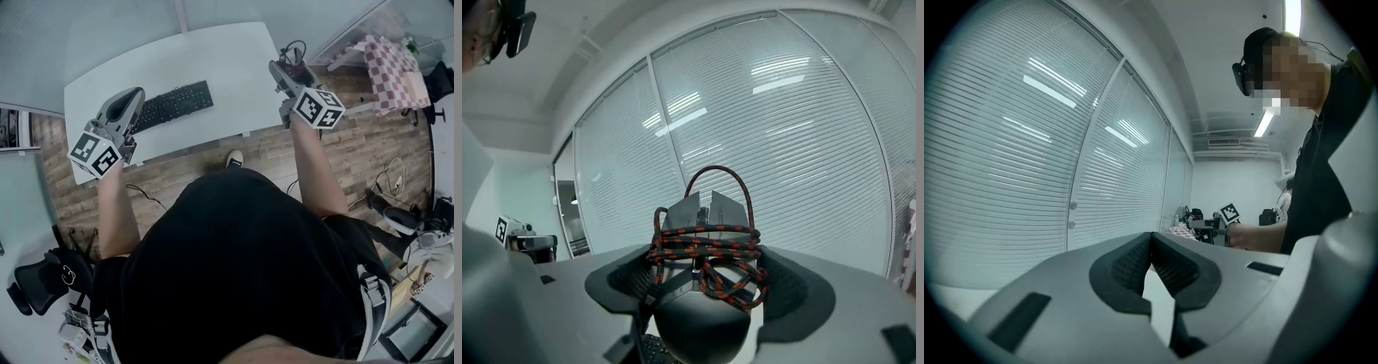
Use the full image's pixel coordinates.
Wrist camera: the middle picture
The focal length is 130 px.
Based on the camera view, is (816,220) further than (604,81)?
No

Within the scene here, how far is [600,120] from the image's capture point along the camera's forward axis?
1054 mm

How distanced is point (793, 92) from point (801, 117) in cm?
16.8

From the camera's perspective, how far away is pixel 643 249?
9.2 centimetres

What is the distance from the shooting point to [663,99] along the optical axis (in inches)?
30.90

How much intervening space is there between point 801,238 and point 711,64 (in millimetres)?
1158

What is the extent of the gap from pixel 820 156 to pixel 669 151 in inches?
32.23

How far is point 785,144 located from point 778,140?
39 millimetres

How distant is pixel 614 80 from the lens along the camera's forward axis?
36.92 inches

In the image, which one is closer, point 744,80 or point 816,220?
point 816,220

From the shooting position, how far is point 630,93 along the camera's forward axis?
0.916 m

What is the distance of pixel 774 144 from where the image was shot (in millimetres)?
543

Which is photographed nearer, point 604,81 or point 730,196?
point 730,196

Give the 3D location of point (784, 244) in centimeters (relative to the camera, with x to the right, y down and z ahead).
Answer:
(46.9, 31.4, 50.5)

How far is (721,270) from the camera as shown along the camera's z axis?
89mm

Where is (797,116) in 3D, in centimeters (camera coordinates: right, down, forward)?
(55.9, -34.1, 49.4)

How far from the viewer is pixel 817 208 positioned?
45.1 cm

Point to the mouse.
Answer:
(704,327)
